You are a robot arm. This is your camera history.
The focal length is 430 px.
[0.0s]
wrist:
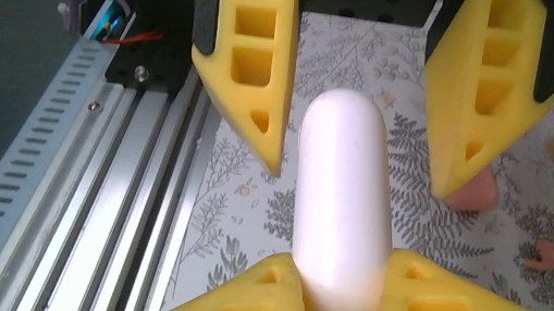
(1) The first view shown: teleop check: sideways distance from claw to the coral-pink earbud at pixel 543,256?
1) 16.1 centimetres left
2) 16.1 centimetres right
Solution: 2
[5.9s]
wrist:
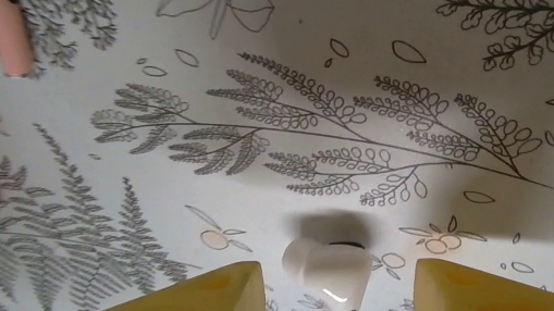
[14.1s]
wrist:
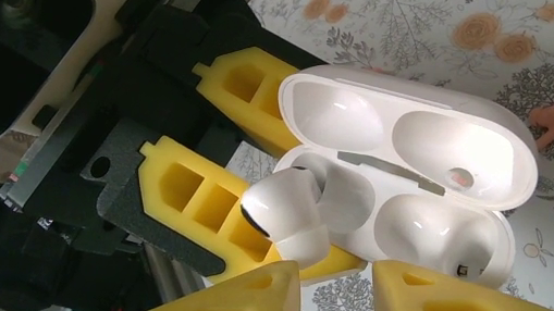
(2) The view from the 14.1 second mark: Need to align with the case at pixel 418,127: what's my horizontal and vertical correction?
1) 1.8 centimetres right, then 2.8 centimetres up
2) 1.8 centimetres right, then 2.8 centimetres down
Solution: 1
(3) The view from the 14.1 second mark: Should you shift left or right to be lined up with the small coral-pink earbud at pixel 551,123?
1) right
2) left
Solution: 1
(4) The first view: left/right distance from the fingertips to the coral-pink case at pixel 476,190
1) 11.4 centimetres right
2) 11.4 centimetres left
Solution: 1
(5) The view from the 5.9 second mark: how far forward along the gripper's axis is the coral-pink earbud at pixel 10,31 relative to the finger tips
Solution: 2.7 centimetres
